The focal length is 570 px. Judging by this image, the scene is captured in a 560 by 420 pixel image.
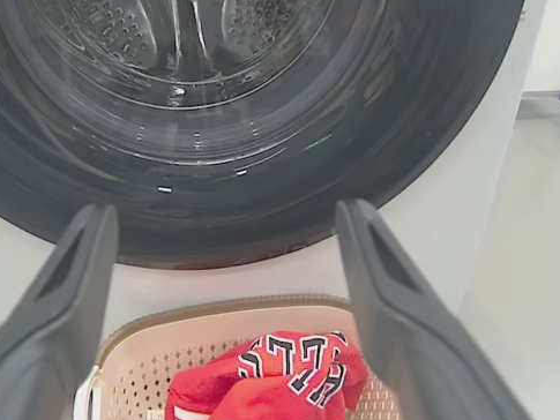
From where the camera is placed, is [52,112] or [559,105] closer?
[52,112]

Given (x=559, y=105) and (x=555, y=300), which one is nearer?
(x=555, y=300)

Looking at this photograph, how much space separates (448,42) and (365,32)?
2.49 inches

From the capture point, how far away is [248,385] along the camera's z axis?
1.523ft

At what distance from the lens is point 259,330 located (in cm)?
58.3

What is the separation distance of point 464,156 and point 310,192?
0.518 ft

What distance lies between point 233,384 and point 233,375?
1.2 centimetres

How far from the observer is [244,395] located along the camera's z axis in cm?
46.1

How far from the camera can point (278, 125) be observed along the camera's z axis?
0.47m

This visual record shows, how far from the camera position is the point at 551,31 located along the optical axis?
1.15 meters

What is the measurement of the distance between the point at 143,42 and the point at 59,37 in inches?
2.71

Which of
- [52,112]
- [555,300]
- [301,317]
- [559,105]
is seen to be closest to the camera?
[52,112]

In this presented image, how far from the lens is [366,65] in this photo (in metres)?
0.44

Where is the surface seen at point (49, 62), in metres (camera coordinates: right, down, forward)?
(-0.176, -0.111, 0.410)

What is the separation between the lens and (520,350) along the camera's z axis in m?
0.74

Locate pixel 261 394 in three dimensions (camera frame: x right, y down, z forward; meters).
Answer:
(-0.014, 0.138, 0.458)

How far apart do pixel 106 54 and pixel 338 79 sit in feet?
0.63

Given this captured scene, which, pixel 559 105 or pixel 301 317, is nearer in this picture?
pixel 301 317

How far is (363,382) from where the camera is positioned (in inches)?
22.96

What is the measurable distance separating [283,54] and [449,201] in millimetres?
214

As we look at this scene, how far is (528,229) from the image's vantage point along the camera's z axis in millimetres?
933

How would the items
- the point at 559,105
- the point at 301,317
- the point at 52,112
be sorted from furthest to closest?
the point at 559,105 > the point at 301,317 > the point at 52,112

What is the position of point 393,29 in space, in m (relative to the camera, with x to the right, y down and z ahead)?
(0.085, -0.134, 0.418)
